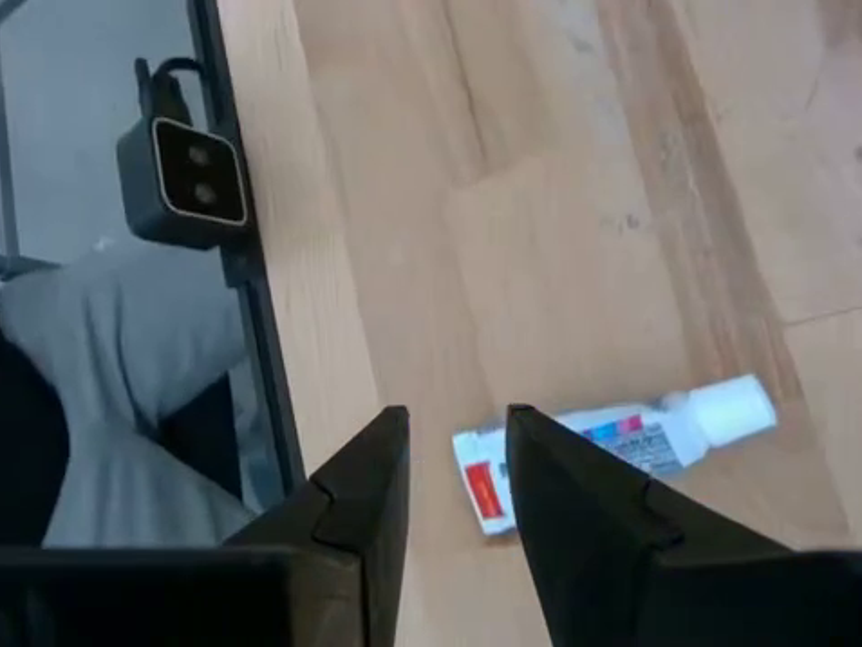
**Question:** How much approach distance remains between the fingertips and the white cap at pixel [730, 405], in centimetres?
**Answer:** That'd be 4.7 centimetres.

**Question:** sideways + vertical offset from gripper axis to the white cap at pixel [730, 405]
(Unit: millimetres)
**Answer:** The gripper should go 81 millimetres to the right and 21 millimetres down.

